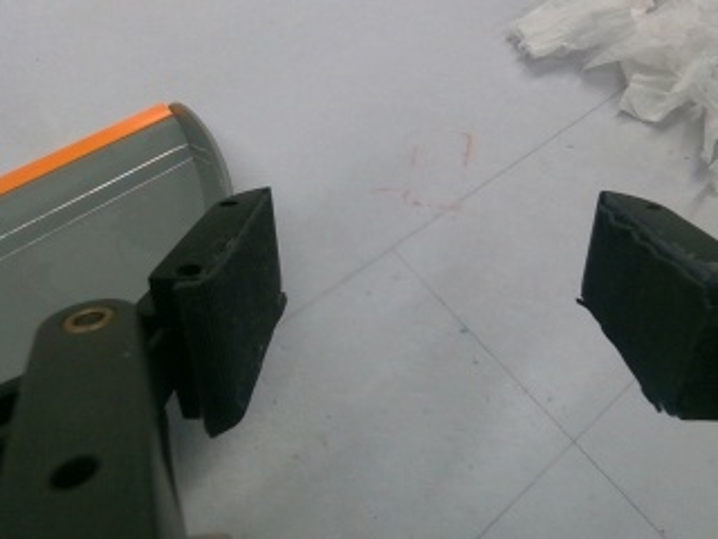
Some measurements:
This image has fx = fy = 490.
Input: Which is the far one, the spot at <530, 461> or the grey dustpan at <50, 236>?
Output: the grey dustpan at <50, 236>
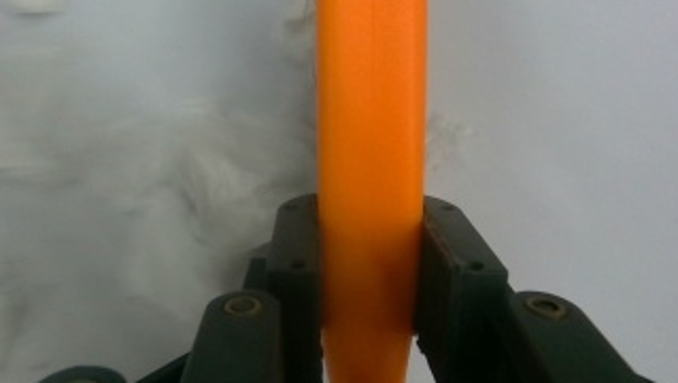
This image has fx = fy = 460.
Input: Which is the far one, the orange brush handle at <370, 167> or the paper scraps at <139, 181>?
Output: the paper scraps
